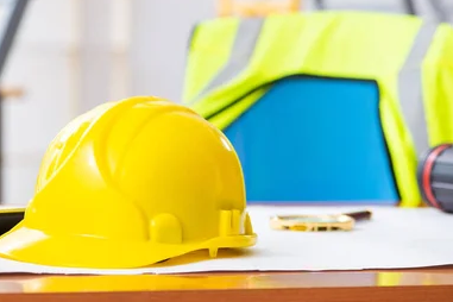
### Of the two, the hard hat brim at (100, 249) and the yellow safety vest at (344, 52), which is closest to the camera? Tell me briefly.
That's the hard hat brim.

### Okay, the chair backrest at (315, 143) versus the yellow hard hat at (132, 192): which one's closer to the camera? Tell me briefly.
It looks like the yellow hard hat is nearer.

